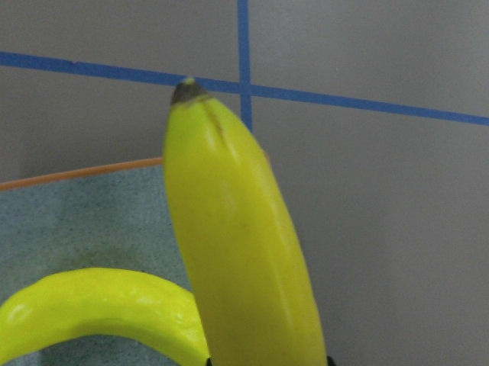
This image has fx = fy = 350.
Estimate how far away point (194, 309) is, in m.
0.209
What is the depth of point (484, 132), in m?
0.432
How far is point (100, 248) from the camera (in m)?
0.220
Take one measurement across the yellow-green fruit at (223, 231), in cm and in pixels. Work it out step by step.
Physical size: about 4.2 cm
Opposite edges: (178, 244), (288, 213)
Size in the image = sqrt((288 - 178)^2 + (244 - 213)^2) = 114 px
